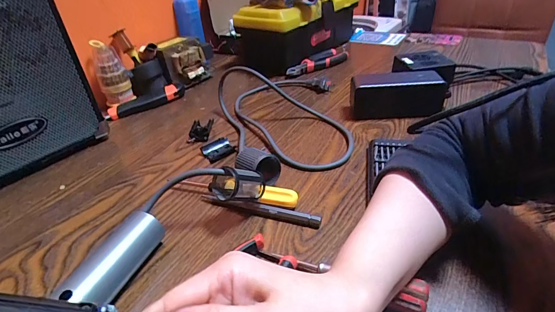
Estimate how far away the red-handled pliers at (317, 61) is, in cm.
67.8
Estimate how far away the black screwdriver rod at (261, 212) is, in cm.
35.2
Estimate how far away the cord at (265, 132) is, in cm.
51.6
